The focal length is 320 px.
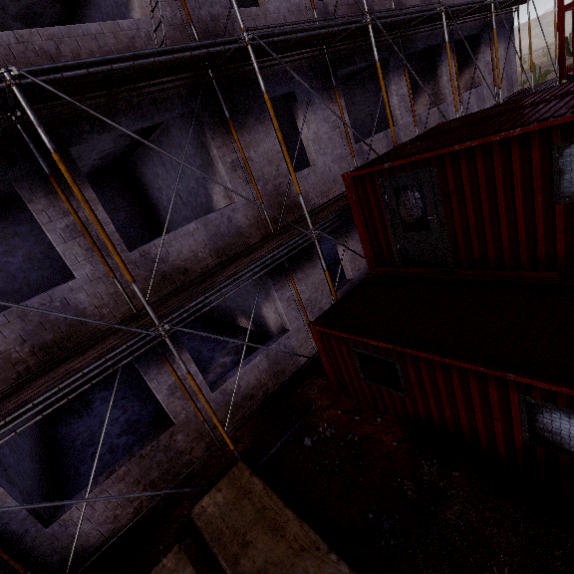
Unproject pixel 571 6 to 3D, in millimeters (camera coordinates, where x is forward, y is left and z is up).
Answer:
(23049, -19671, 19426)

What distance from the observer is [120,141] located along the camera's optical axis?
30.9ft

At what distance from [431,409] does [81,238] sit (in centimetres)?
728

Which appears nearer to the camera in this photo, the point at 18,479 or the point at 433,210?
the point at 433,210

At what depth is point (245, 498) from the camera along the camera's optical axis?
18.1 ft

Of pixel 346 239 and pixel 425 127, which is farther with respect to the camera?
pixel 425 127

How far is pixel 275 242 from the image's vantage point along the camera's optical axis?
7708 millimetres

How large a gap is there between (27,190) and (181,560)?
23.0 ft

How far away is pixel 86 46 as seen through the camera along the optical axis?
5912 millimetres

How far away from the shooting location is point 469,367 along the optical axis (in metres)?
4.68

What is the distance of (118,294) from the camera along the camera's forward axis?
6.53 metres

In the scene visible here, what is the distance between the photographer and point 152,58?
16.6 feet

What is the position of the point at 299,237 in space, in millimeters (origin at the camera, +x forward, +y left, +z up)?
(7229, -272, 1113)

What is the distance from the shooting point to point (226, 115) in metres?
7.53

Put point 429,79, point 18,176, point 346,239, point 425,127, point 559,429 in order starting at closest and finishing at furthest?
point 559,429 < point 18,176 < point 346,239 < point 425,127 < point 429,79

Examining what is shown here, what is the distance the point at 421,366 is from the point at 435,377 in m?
0.28

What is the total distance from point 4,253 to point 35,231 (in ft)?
4.13

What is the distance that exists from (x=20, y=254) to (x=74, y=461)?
25.2 feet

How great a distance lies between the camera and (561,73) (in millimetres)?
24954

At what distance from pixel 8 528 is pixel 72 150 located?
27.9 feet

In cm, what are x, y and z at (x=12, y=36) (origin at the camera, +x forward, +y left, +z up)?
(526, 458, 418)

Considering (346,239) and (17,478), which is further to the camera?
(346,239)

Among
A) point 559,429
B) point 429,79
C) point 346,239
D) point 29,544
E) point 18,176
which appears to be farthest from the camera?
point 429,79
